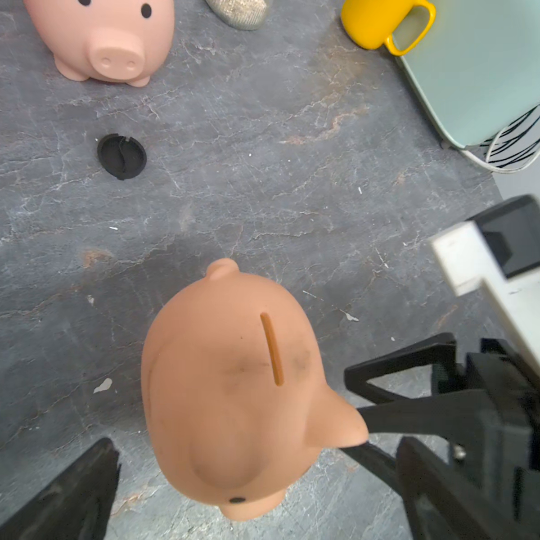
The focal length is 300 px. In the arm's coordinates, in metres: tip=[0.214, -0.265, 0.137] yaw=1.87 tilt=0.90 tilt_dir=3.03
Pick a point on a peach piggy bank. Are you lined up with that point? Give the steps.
Peach piggy bank: at (205, 370)
Spot straight below the gripper: (168, 411)
Error right in the image ≈ -0.009 m, ignoring height (the point only appears right of the landing spot because of the viewpoint)
Error up in the image ≈ 0.022 m
Image right, in the arm's axes = (cos(yaw), sin(yaw)) = (cos(1.87), sin(1.87)) = (-0.295, 0.956)
Image up, in the arm's axes = (-sin(yaw), cos(yaw)) = (-0.956, -0.295)
Move = error right × image right + error up × image up = -0.009 × (-0.295, 0.956) + 0.022 × (-0.956, -0.295) = (-0.018, -0.015) m
Target = tip + move = (0.214, -0.265) + (-0.018, -0.015) = (0.196, -0.280) m
Distance to move = √((-0.018)² + (-0.015)²) = 0.023 m
Lined up (within 0.02 m)? 0.023 ≥ 0.02, so no
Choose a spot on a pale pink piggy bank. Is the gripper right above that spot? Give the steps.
Pale pink piggy bank: at (106, 40)
Spot straight below the gripper: (168, 411)
Error right in the image ≈ -0.071 m
Error up in the image ≈ 0.217 m
Image right, in the arm's axes = (cos(yaw), sin(yaw)) = (cos(1.87), sin(1.87)) = (-0.295, 0.956)
Image up, in the arm's axes = (-sin(yaw), cos(yaw)) = (-0.956, -0.295)
Move = error right × image right + error up × image up = -0.071 × (-0.295, 0.956) + 0.217 × (-0.956, -0.295) = (-0.187, -0.132) m
Target = tip + move = (0.214, -0.265) + (-0.187, -0.132) = (0.027, -0.397) m
Distance to move = √((-0.187)² + (-0.132)²) = 0.229 m
Lined up (within 0.02 m)? 0.229 ≥ 0.02, so no
